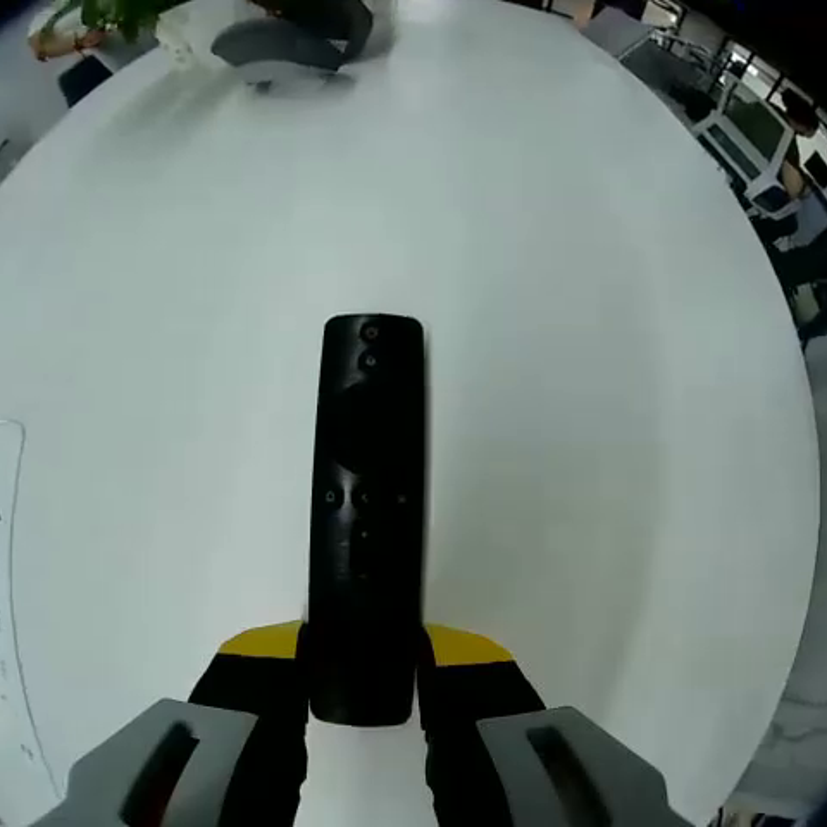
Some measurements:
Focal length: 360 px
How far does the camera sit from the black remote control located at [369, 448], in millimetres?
116
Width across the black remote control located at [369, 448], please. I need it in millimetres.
36
